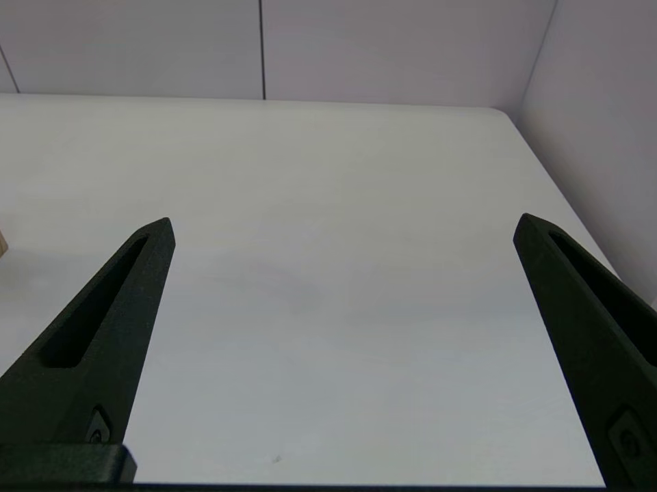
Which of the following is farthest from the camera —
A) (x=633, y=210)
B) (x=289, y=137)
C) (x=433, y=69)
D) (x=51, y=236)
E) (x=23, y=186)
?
(x=433, y=69)

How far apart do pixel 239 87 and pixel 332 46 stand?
0.484 ft

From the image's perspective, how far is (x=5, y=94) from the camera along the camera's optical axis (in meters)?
0.654

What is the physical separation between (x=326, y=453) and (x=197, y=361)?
0.347ft

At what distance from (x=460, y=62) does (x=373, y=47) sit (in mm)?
124

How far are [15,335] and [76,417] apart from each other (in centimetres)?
30.6

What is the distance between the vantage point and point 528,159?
542 millimetres

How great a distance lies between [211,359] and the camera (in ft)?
0.974

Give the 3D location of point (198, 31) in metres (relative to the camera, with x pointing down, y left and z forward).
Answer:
(-0.296, 0.179, 0.597)

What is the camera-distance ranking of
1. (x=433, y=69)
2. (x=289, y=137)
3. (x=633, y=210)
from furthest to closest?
1. (x=433, y=69)
2. (x=289, y=137)
3. (x=633, y=210)

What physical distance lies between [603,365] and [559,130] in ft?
1.808

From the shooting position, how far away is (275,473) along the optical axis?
0.240m

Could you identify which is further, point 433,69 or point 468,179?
point 433,69

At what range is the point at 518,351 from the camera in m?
0.315

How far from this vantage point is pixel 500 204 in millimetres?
461

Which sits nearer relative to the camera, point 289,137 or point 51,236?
point 51,236

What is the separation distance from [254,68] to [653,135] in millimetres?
478

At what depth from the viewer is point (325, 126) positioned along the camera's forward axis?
1.957ft

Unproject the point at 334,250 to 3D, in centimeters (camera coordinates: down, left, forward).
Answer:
(0.4, -0.5, 39.3)

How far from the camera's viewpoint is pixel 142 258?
3.84 inches

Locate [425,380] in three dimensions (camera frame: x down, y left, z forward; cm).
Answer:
(8.8, -6.3, 29.2)

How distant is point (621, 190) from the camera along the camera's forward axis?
17.41 inches

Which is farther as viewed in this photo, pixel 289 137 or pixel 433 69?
pixel 433 69
